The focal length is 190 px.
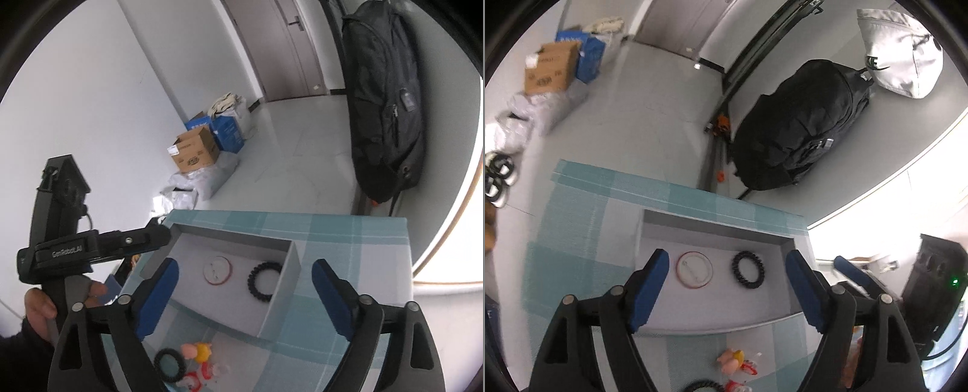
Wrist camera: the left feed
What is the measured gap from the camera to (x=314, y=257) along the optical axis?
21.0 cm

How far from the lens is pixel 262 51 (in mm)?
1623

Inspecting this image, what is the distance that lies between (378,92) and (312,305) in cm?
32.2

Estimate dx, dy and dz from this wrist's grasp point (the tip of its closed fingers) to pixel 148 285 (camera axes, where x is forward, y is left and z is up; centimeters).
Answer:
(-5.2, 5.0, -0.1)

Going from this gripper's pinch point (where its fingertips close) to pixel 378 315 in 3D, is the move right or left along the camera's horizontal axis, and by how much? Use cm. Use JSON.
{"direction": "right", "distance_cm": 5.2}

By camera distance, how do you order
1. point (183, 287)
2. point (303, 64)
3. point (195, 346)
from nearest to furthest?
1. point (195, 346)
2. point (183, 287)
3. point (303, 64)

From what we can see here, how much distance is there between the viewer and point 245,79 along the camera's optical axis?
1.864 m

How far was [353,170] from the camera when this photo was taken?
83.7cm

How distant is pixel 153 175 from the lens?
41.65 inches

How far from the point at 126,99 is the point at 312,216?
1179 mm

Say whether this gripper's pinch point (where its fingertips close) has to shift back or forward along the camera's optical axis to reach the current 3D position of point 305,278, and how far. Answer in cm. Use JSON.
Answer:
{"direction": "forward", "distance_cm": 6.7}

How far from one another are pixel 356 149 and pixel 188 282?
416mm

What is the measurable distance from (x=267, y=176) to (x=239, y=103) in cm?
71.4

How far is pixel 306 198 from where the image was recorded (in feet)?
2.748

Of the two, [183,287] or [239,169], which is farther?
[239,169]

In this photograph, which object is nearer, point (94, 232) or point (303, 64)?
point (94, 232)

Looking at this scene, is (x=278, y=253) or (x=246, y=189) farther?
(x=246, y=189)

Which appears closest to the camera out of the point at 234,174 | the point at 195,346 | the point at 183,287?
the point at 195,346

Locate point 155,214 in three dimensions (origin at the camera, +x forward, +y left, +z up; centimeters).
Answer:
(106.8, 56.8, -3.0)

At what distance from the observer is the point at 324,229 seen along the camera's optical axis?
23.0 cm

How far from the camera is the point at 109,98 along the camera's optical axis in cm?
69.4

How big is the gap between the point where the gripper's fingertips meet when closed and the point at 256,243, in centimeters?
7.2

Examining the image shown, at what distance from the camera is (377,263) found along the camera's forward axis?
168mm

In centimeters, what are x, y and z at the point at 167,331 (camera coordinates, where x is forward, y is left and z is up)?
(19.8, 10.8, -16.8)

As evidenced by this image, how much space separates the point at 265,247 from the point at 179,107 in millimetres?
1369

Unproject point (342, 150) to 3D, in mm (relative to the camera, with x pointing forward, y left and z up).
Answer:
(980, -577, 353)

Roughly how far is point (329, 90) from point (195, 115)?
62.26 inches
